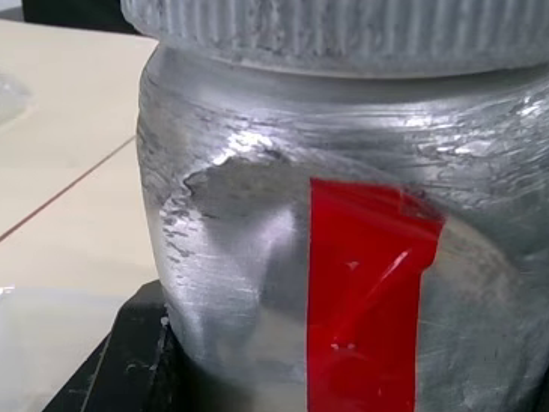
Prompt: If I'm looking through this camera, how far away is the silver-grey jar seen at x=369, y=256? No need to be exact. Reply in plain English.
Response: I'd estimate 2 inches.

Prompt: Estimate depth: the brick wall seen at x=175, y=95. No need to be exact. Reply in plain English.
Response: I can't tell, because I don't see any brick wall.

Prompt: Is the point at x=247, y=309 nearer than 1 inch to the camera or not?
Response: no

